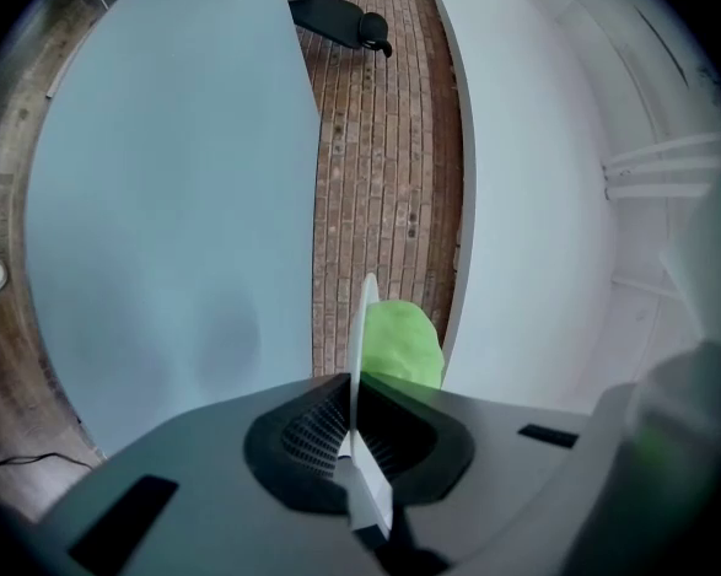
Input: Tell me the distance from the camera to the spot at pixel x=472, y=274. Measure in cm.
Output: 71.2 centimeters
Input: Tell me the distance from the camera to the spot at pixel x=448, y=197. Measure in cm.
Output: 75.9 centimeters
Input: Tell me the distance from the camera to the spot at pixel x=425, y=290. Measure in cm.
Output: 85.4 centimeters
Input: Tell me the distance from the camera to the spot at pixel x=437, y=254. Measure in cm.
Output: 81.9 centimeters
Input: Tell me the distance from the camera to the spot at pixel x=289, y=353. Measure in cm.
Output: 53.2 centimeters
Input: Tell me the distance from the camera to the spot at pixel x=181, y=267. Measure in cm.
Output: 14.4 centimeters
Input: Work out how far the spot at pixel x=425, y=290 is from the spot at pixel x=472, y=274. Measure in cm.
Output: 22.4 centimeters
